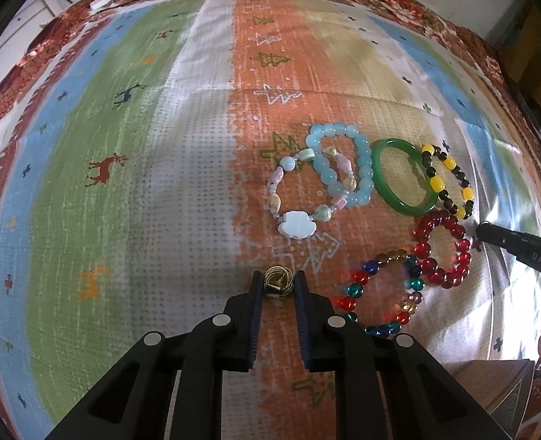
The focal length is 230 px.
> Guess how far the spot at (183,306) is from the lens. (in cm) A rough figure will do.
11cm or so.
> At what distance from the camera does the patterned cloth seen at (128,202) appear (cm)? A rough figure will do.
The depth is 12cm.
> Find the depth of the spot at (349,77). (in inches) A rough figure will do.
The depth is 8in.
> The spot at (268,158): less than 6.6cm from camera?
no
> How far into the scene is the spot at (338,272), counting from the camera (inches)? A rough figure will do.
It's 5in away.
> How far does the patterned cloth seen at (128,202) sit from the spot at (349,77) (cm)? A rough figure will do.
Looks like 24cm.
